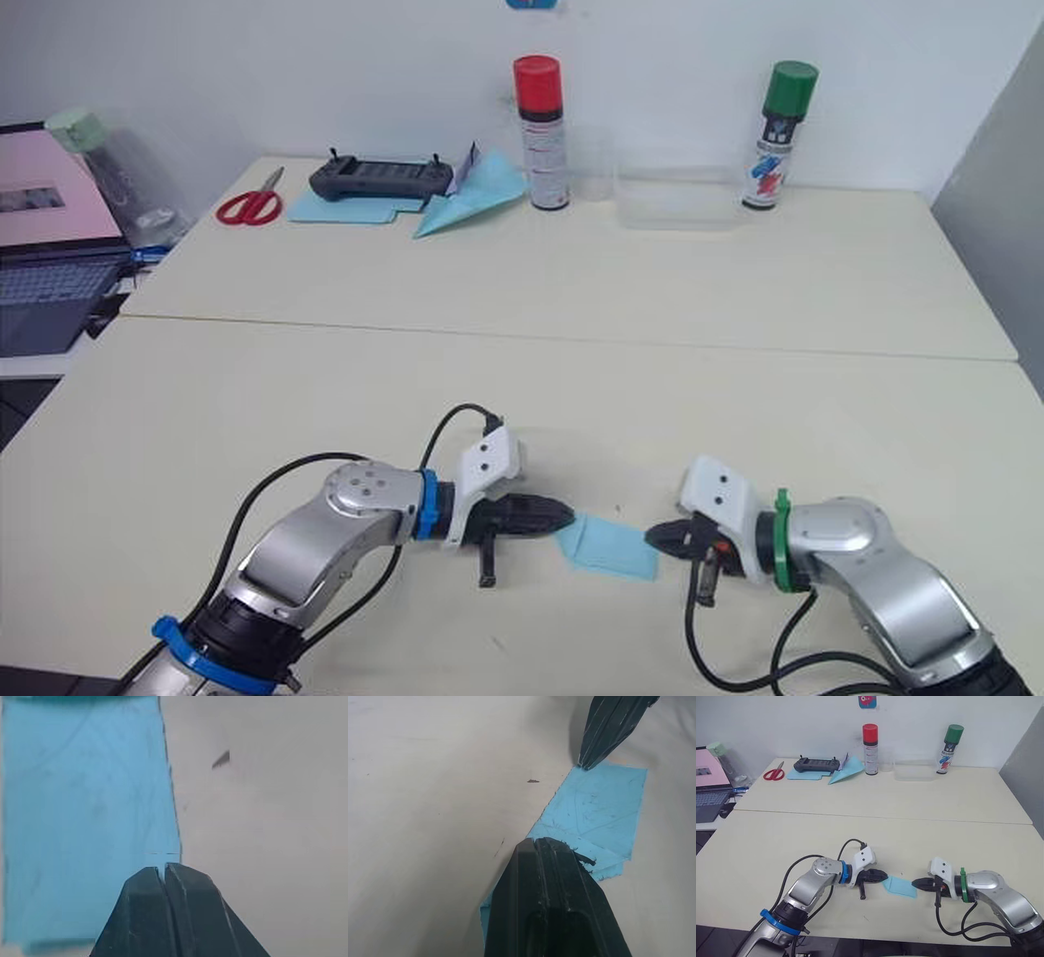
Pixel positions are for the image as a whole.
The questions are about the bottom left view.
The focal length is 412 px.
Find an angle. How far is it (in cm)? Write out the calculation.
Pixel: (82, 828)
Edge pixels: (1, 802), (173, 800)
Apparent size = √((173 − 1)² + (802 − 800)²) = 172 px
Actual size ≈ 5.3 cm
Distance from the camera = focal length × actual size ÷ apparent size = 412 × 5.3 ÷ 172 = 12.7 cm
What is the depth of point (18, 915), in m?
0.111
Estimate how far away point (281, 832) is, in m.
0.122
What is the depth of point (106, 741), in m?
0.132
